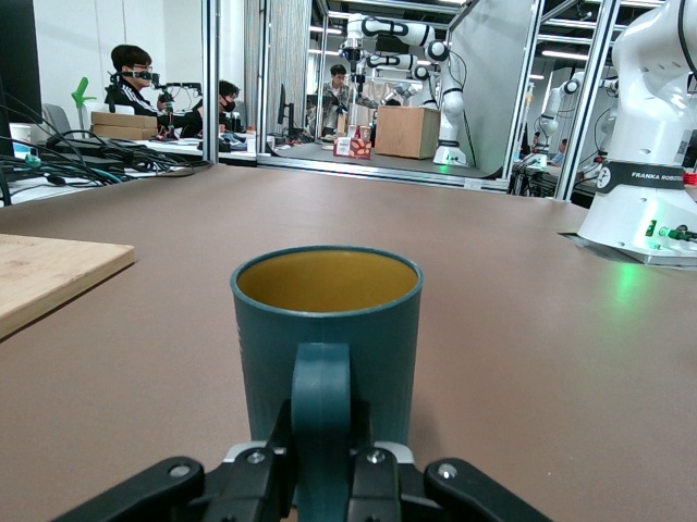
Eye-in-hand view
Query: What's the camera's distance to the spot at pixel x=337, y=380 (cm)?
Result: 12.7 centimeters
Query: i need the depth for the spot at pixel x=460, y=415
Measure in cm.
Result: 25.0 centimeters
Query: I need to know which of the spot at pixel x=406, y=322 and the spot at pixel x=624, y=54 is farther from the camera.
Result: the spot at pixel x=624, y=54
Query: Estimate how far from the lens the spot at pixel x=502, y=367 is. Measure in cm.
Result: 30.9 centimeters
Query: From where this photo was taken, how far away is the spot at pixel x=109, y=156 (cm)?
Result: 106.4 centimeters
